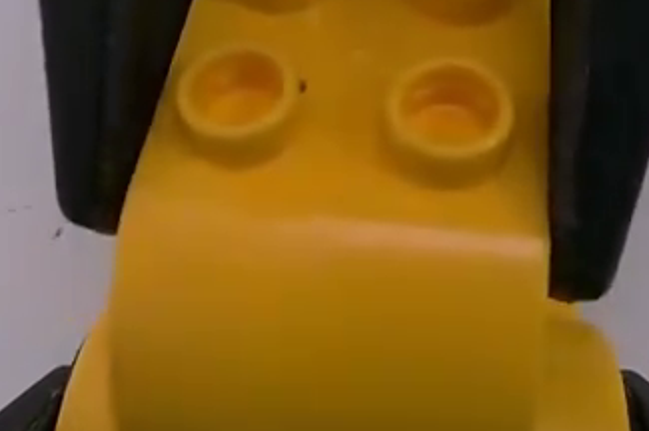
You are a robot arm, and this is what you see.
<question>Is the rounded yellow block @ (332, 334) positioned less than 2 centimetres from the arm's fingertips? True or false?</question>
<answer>False.</answer>
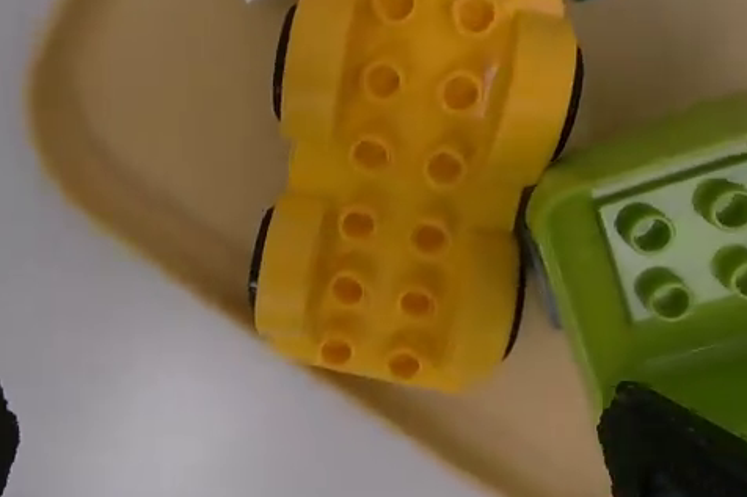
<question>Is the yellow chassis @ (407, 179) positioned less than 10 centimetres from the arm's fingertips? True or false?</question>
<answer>True.</answer>
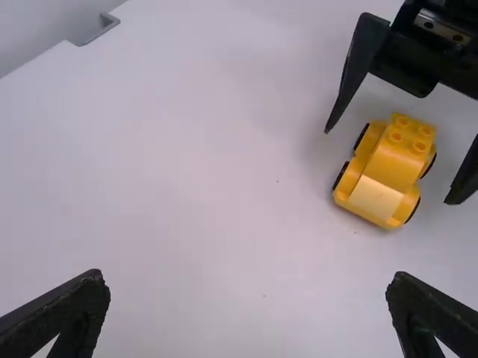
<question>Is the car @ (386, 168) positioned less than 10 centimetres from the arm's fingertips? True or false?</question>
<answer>False.</answer>
